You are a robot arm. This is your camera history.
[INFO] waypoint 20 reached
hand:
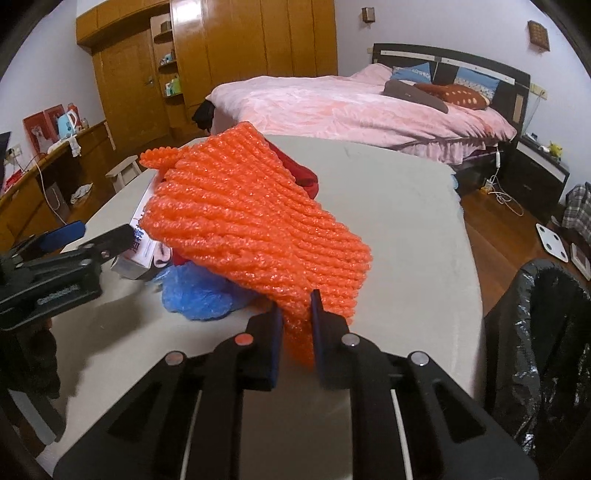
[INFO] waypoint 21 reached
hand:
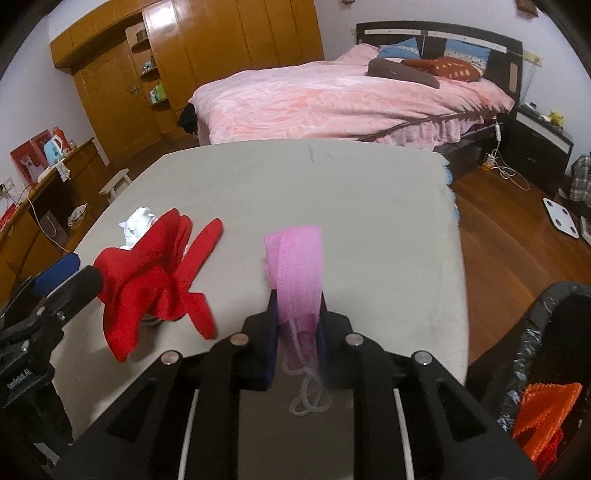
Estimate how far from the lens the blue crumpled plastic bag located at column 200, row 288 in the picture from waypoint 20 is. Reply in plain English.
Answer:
I'd say 14.0 cm.
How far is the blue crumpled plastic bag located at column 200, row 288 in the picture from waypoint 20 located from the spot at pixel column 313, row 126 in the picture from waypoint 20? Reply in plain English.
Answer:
Just about 56.3 cm.
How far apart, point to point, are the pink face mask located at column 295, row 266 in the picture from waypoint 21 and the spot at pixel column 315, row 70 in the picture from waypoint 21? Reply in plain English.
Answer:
roughly 149.3 cm
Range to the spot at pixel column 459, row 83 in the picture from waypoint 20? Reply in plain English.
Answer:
I'd estimate 115.9 cm.
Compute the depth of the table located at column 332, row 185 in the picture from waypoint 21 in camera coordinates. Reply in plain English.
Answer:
Around 23.9 cm.
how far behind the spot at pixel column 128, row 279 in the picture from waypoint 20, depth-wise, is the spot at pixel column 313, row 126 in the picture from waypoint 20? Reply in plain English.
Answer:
Looks like 38.1 cm.
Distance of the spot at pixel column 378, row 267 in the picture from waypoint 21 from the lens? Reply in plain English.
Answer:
Approximately 16.1 cm.
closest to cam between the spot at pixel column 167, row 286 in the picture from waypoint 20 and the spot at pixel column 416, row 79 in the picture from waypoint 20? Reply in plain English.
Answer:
Pretty sure it's the spot at pixel column 167, row 286 in the picture from waypoint 20.
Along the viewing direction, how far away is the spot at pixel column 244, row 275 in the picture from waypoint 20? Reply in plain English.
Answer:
9.7 cm or so.
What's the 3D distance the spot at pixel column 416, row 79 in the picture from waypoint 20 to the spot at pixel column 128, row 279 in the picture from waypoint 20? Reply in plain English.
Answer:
Approximately 235.9 cm.
